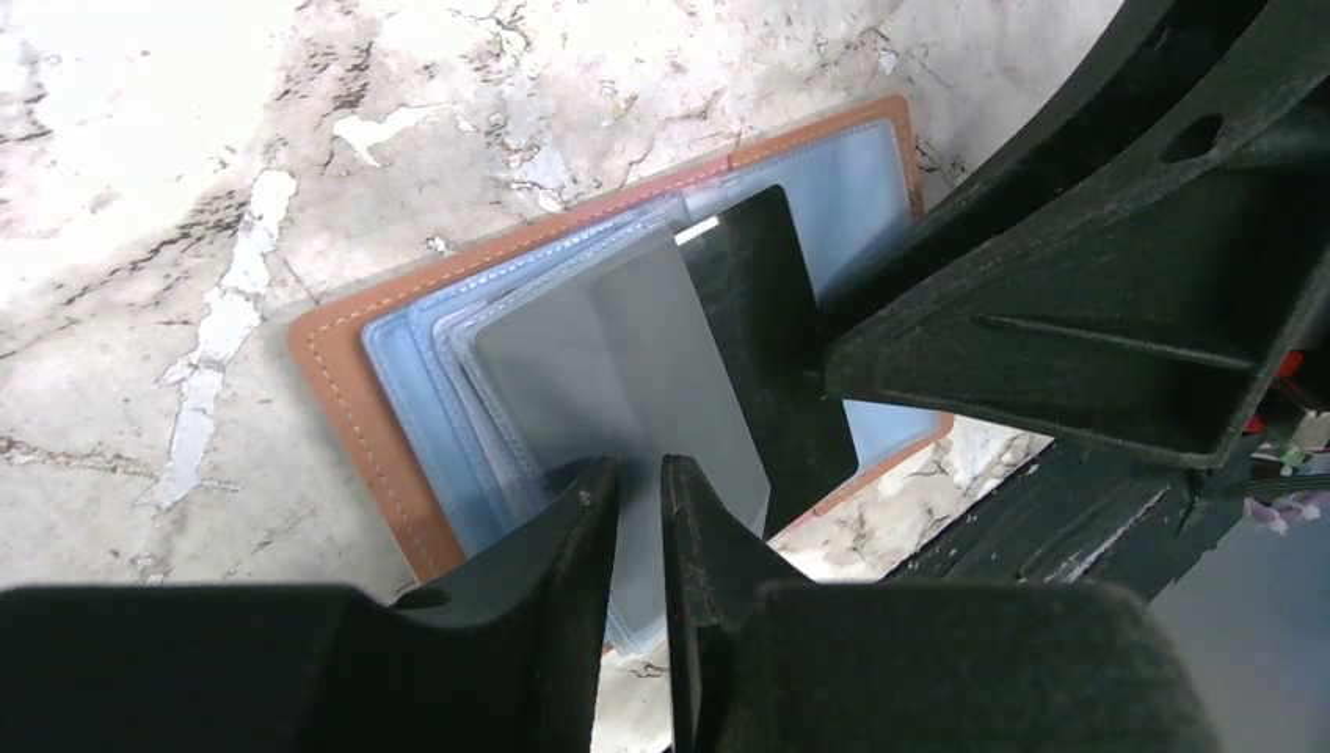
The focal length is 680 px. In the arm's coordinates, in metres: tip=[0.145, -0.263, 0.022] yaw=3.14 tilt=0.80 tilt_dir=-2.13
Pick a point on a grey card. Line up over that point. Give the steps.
Grey card: at (603, 364)
Spot straight below the gripper: (625, 461)
Offset right in the picture ≈ -0.005 m
Offset up in the picture ≈ 0.022 m
Picture right, in the arm's axes = (cos(yaw), sin(yaw)) = (cos(3.14), sin(3.14)) = (-1.000, 0.002)
Picture up, in the arm's axes = (-sin(yaw), cos(yaw)) = (-0.002, -1.000)
Move = offset right * picture right + offset up * picture up = -0.005 * (-1.000, 0.002) + 0.022 * (-0.002, -1.000) = (0.005, -0.022) m
Target = tip + move = (0.145, -0.263) + (0.005, -0.022) = (0.150, -0.285) m
Distance to move = sqrt(0.005^2 + (-0.022)^2) = 0.023 m
Lined up before the move (within 0.02 m)? 0.023 >= 0.02, so no
